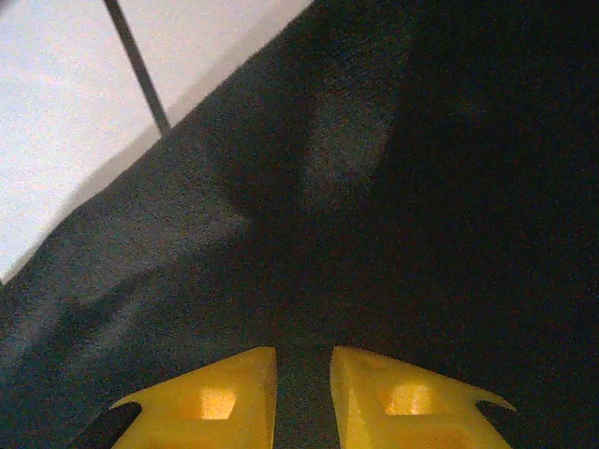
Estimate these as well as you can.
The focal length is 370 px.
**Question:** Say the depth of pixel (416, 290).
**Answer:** 80 mm

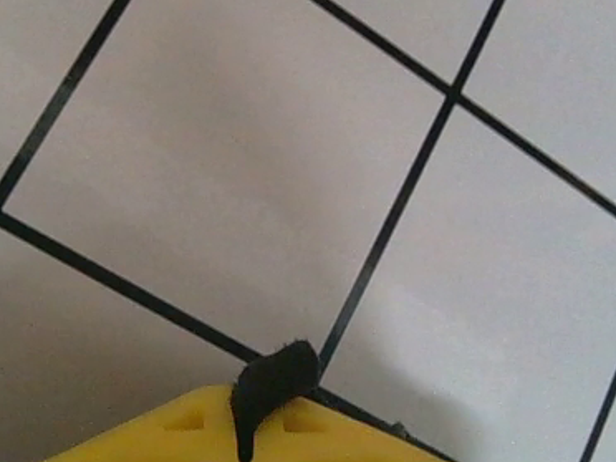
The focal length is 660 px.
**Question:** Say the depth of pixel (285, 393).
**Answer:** 87 mm

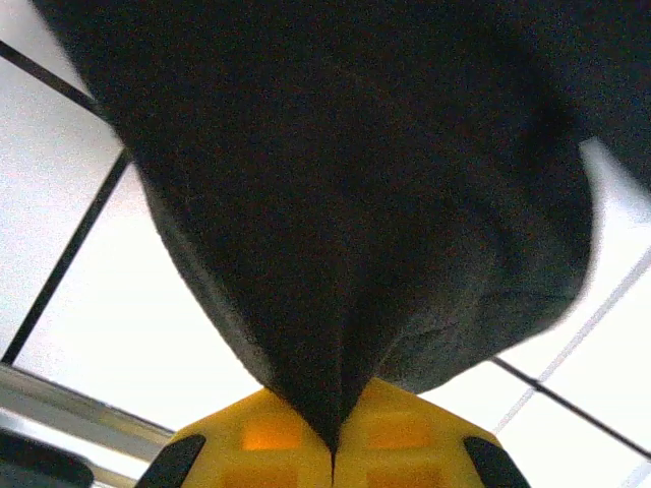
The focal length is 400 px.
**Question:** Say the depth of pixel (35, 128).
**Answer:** 123 mm

